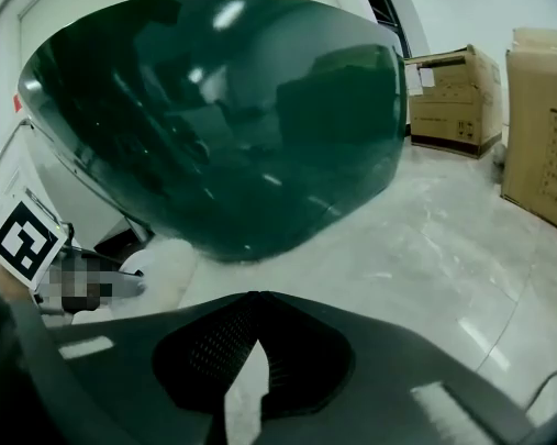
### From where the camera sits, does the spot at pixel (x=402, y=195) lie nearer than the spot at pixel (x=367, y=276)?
no

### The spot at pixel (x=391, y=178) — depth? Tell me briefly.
55.2 cm or so.

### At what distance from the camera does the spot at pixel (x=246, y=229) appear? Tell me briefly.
36.4 cm, roughly.

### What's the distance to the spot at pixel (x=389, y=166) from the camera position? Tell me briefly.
Maybe 49.0 cm.

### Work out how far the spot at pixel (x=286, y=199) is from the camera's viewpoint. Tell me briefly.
It's about 34.9 cm away.

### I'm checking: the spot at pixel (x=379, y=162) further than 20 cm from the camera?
yes

